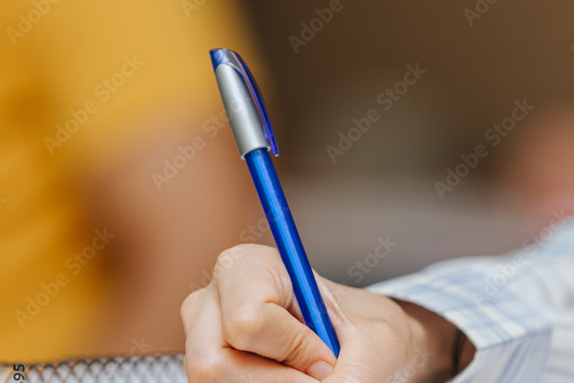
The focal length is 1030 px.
Operator: how much further back is the shirt cuff located at (490, 335) compared to the blue pen barrel located at (293, 250)
I need it in inches. A rough figure will do.
Robot: 3 inches
Operator: how much further back is point (513, 281) compared to point (300, 362)
I need it in inches. A rough figure will do.
Robot: 5 inches
Operator: how much further back is point (538, 345) compared to the pen clip located at (250, 84)
I need it in inches. A rough figure will do.
Robot: 3 inches
Operator: Let me check the distance from the blue pen barrel located at (293, 250) to the shirt cuff located at (490, 335). I need it in inches. A rough figure will do.
Robot: 4 inches
Operator: Does the blue ballpoint pen lie beyond 7 inches of the camera?
Robot: yep
Operator: What is the depth value of point (122, 380) in inches? A rough figure will do.
Robot: 18 inches
